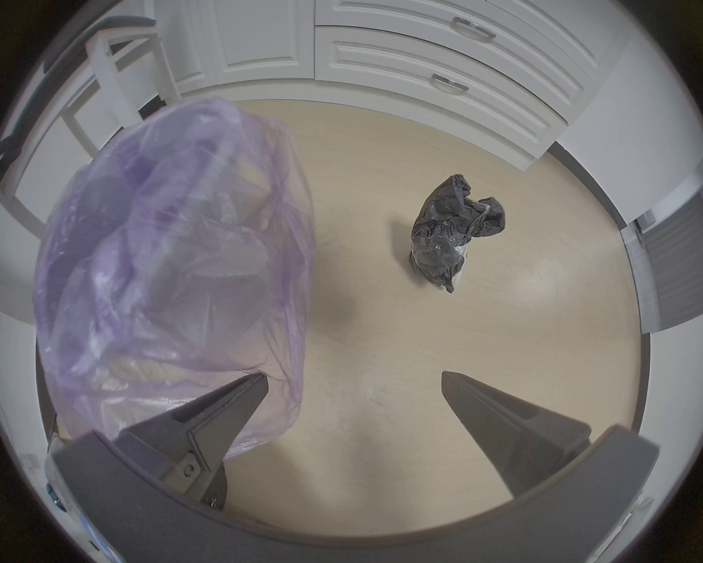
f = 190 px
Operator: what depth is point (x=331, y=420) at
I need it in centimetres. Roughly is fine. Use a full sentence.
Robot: Along the camera's viewing axis, point (x=331, y=420) is 24 centimetres out.
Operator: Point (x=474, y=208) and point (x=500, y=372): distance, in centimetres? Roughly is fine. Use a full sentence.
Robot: The direct distance between point (x=474, y=208) and point (x=500, y=372) works out to 31 centimetres.
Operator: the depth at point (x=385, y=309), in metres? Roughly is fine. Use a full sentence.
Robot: Point (x=385, y=309) sits 0.30 metres from the camera.
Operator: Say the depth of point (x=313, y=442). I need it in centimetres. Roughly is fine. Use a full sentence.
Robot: Point (x=313, y=442) lies at roughly 23 centimetres from the camera.
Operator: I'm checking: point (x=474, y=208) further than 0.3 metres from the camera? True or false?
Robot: false
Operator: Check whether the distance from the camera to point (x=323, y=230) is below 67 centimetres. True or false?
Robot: true
